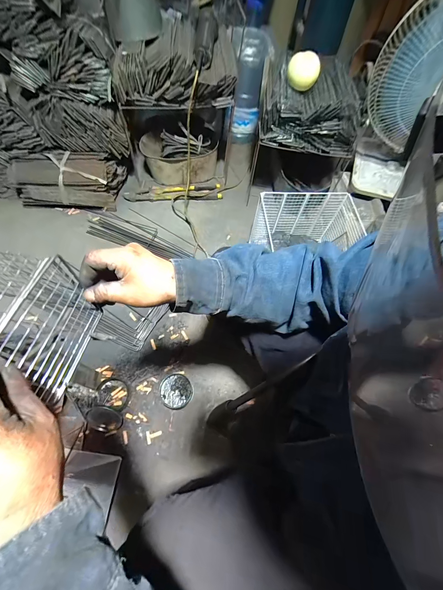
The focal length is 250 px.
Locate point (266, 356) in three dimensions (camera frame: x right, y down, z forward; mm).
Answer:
(81, 110, 448)

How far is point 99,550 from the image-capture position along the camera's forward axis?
159 mm

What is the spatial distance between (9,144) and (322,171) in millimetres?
1196

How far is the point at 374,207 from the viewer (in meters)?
0.905

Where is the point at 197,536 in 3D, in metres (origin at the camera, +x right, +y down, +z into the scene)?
(-0.028, 0.284, 0.294)

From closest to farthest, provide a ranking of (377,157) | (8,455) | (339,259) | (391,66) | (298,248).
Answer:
(8,455), (339,259), (298,248), (391,66), (377,157)

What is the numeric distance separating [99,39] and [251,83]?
570mm

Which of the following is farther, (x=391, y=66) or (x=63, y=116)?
(x=63, y=116)

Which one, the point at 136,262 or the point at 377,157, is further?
the point at 377,157

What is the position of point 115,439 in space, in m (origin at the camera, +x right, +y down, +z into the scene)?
(-0.294, 0.400, 0.693)

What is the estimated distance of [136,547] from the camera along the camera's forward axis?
0.967 feet

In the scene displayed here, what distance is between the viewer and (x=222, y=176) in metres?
1.154

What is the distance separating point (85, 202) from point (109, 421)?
810 millimetres

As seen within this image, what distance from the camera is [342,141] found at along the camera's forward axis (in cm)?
81.5

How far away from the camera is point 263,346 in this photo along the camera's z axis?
43.5cm

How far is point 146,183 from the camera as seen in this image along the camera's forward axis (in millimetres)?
1096

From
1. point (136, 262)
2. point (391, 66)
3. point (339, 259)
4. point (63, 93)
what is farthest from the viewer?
point (63, 93)

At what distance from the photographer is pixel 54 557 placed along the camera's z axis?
0.137m

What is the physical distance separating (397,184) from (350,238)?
246 millimetres

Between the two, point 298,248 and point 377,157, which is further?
point 377,157

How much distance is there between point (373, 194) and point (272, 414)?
0.816m

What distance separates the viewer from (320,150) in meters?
0.859

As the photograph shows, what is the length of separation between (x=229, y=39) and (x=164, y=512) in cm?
124.3
